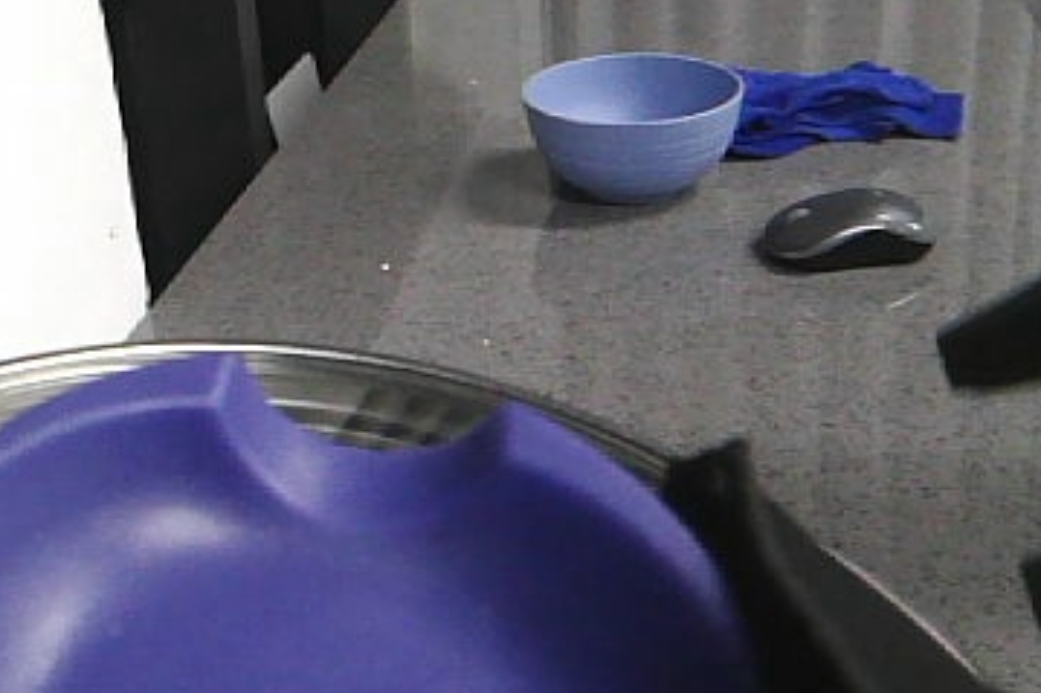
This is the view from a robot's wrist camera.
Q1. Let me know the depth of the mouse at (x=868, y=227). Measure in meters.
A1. Looks like 0.825 meters.

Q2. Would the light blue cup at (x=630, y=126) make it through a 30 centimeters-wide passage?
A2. yes

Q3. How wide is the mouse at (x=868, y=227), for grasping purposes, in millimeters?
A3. I'd say 44 millimeters.

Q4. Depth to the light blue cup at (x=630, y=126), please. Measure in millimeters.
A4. Roughly 893 millimeters from the viewpoint.

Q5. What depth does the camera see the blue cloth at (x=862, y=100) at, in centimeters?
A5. Estimated at 102.1 centimeters.

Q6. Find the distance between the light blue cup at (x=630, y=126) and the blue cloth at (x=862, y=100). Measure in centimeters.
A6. It comes to 23.3 centimeters.

